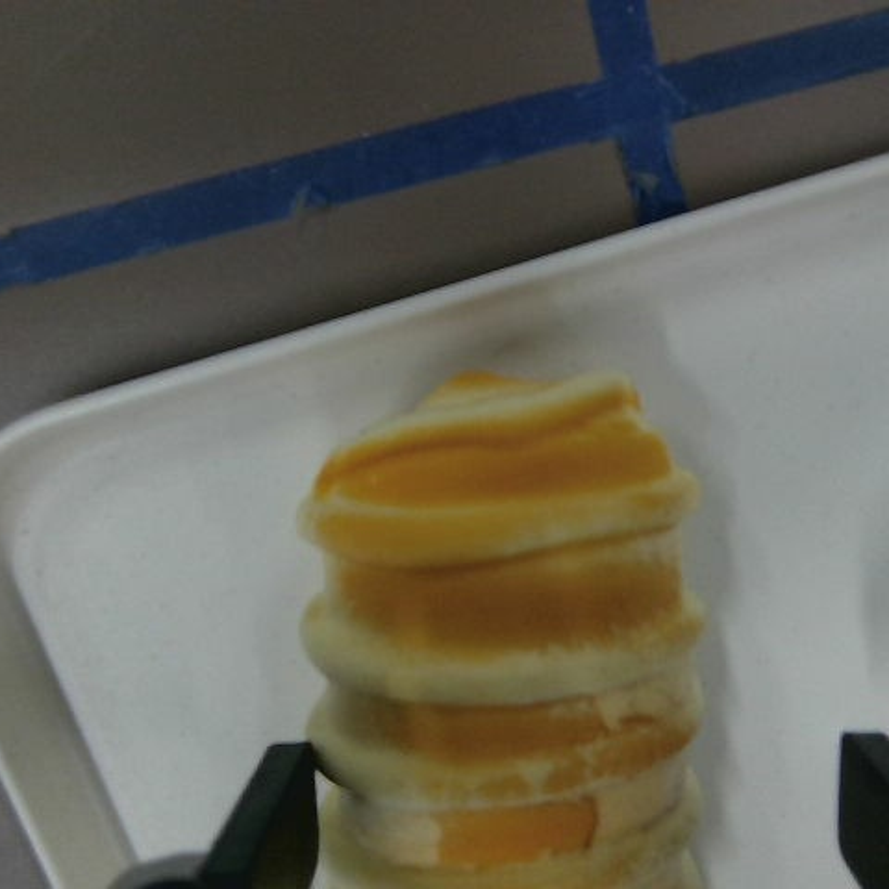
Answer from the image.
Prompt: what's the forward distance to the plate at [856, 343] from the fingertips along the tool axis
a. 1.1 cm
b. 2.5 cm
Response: a

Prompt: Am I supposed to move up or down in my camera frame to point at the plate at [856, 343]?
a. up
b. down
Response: a

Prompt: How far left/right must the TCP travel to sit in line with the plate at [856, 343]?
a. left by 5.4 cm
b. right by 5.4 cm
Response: b

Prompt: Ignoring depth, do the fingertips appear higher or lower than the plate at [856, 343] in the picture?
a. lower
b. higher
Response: a

